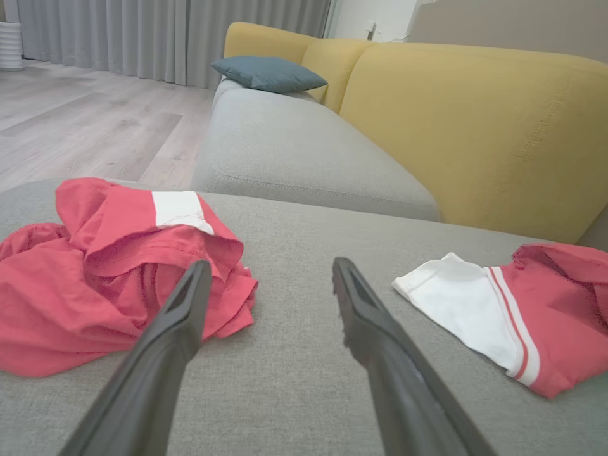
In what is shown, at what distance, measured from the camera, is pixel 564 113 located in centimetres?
60.2

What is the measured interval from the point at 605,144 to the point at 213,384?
0.815m

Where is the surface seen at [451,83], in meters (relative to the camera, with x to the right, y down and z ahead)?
(0.378, -0.372, 0.845)

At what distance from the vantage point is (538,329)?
286 mm

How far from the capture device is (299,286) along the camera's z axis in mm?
283

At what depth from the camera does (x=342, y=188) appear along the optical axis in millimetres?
663

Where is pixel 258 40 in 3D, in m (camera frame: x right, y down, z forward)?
(-0.368, -1.526, 2.529)

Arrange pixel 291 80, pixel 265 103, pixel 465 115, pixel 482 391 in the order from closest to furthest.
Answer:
pixel 482 391 < pixel 465 115 < pixel 265 103 < pixel 291 80

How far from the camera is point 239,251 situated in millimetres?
254

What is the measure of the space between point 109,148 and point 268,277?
147.8 cm

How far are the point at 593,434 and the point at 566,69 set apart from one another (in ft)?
2.110

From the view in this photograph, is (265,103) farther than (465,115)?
Yes

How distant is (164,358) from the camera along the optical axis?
2.56 inches

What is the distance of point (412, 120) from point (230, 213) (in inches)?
31.12

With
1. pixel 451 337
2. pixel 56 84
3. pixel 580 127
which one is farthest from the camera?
pixel 56 84

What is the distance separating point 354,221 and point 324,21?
11.776 ft

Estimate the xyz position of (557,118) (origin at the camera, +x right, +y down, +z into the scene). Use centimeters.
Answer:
(46.1, -20.1, 60.6)

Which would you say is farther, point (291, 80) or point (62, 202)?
point (291, 80)

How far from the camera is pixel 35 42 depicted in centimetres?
281.8

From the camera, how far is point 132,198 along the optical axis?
0.824ft

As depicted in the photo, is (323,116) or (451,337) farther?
(323,116)

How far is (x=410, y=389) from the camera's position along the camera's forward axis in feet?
0.202

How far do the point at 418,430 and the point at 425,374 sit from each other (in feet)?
0.039
